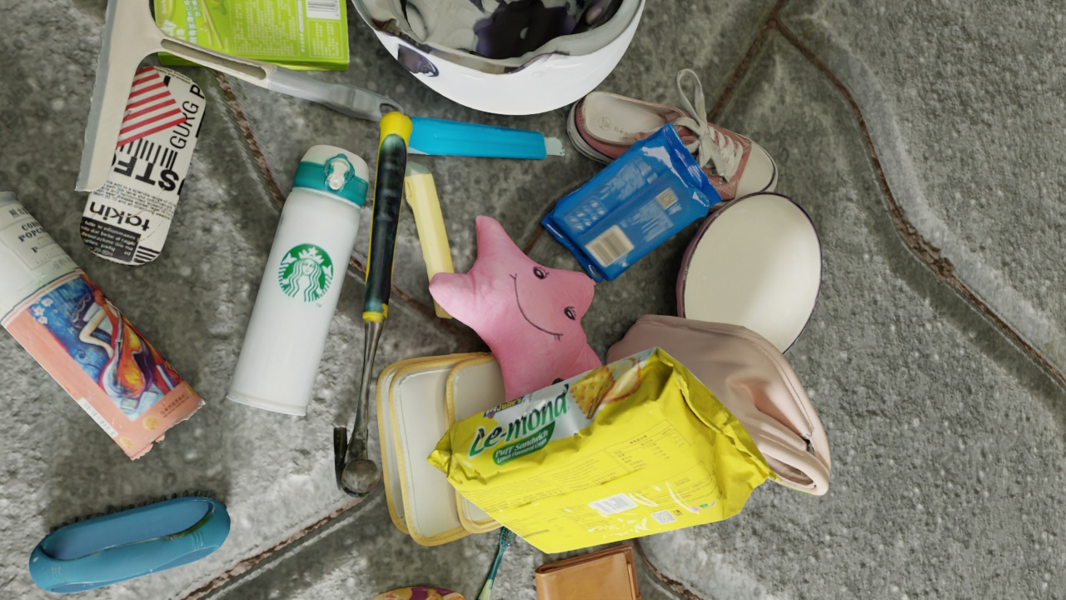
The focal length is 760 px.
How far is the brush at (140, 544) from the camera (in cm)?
59.9
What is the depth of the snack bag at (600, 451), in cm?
61.5
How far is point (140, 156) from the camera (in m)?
0.581
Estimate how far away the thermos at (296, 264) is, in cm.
64.7
